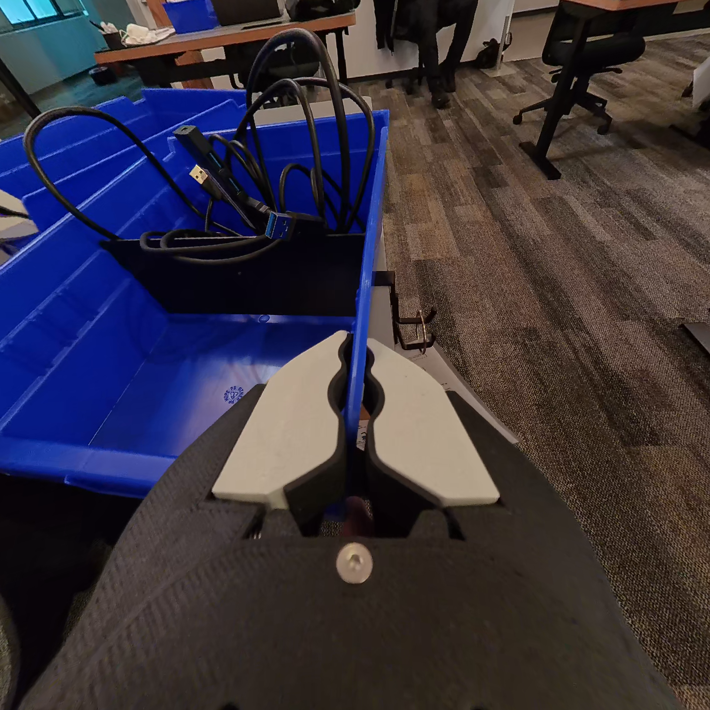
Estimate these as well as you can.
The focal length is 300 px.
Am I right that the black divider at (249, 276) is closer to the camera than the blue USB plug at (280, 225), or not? No
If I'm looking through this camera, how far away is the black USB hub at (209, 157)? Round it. The camera is 19 centimeters from the black USB hub at (209, 157).
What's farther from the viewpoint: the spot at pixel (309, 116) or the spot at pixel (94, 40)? The spot at pixel (94, 40) sits farther back.
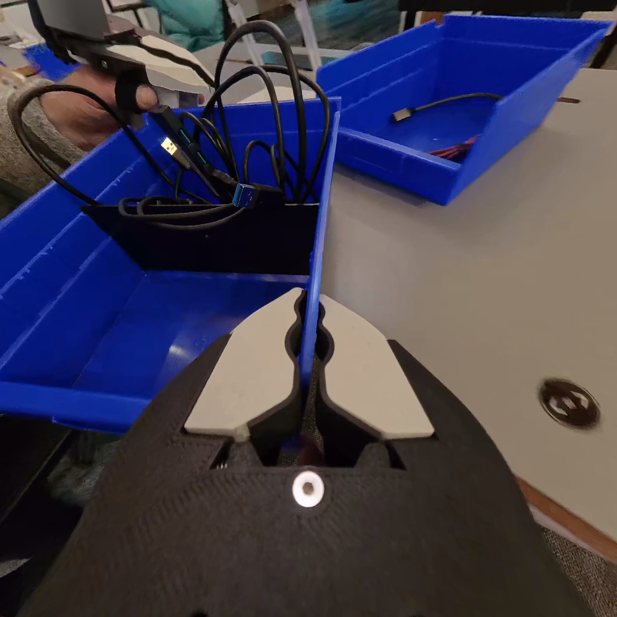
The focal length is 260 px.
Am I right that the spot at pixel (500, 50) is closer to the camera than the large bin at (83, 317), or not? No
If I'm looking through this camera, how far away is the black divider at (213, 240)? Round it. The camera is 22 centimeters from the black divider at (213, 240).
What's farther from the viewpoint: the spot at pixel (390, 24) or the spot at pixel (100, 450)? The spot at pixel (390, 24) sits farther back.
